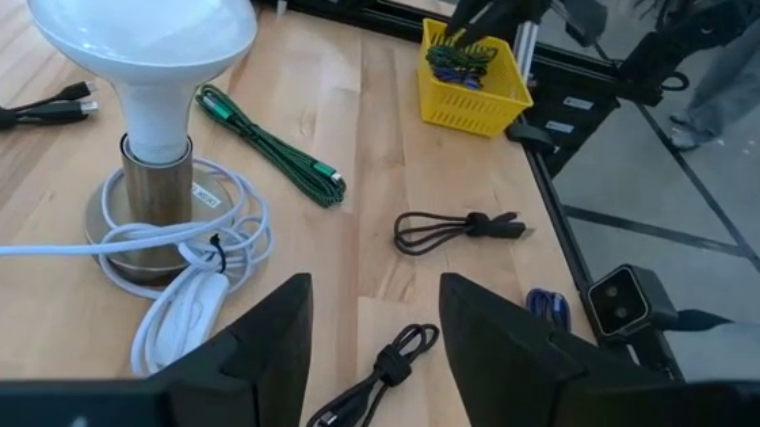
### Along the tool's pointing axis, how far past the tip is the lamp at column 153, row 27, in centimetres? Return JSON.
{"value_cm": 10.2}

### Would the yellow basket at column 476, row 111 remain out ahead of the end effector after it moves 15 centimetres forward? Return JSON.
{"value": true}

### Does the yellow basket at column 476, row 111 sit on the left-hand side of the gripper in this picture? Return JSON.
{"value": false}

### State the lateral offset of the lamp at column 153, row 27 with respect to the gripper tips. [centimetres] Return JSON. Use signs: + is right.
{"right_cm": -8.8}

